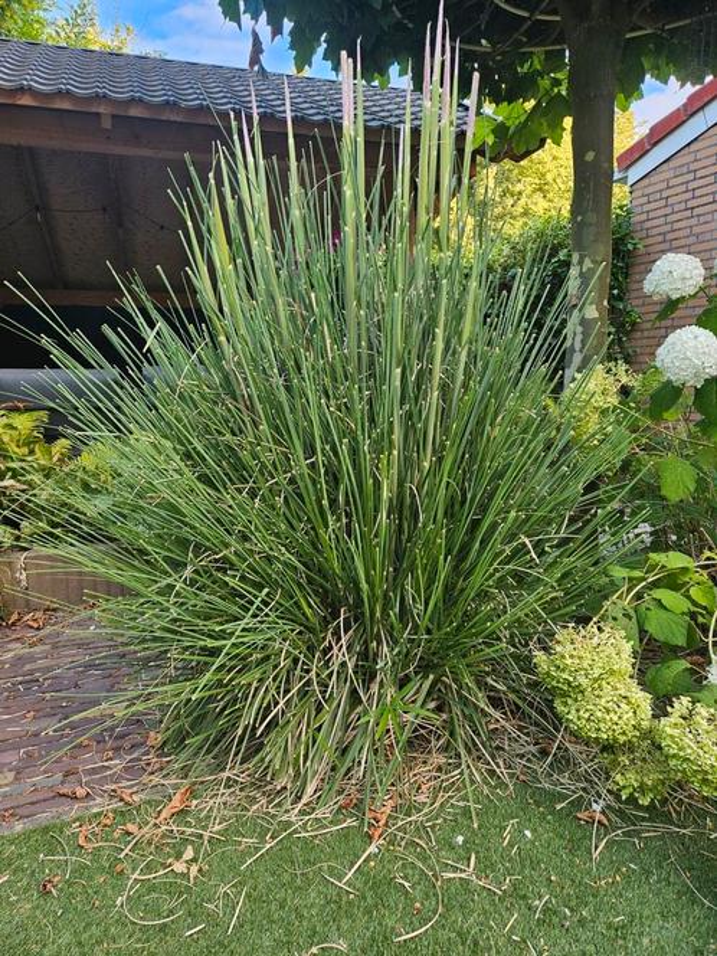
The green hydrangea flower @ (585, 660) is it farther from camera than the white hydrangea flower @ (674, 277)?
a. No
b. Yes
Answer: a.
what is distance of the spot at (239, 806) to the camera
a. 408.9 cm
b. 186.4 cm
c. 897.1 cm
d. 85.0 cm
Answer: b.
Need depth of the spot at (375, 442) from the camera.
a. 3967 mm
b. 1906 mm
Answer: b.
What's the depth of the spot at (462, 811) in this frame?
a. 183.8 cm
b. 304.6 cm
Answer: a.
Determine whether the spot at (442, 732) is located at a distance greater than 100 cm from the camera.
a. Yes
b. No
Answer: a.
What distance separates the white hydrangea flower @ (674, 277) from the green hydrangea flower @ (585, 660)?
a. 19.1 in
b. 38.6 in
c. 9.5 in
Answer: b.
